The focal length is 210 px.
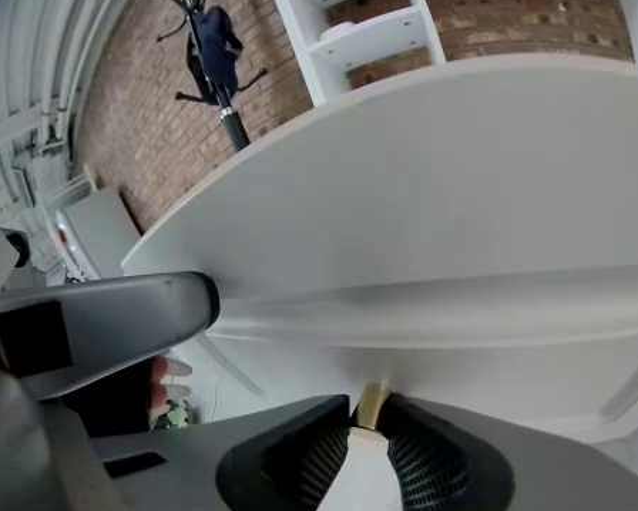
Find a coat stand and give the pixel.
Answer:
[215, 43]

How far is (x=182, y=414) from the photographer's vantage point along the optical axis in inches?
31.80

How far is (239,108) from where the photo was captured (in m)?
0.91

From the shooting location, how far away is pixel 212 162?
1135 millimetres

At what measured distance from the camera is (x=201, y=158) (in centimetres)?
115.5

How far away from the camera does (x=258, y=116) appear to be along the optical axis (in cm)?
89.2

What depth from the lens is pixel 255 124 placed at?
3.017ft

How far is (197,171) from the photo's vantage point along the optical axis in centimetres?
121.7

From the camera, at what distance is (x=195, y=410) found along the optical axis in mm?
909
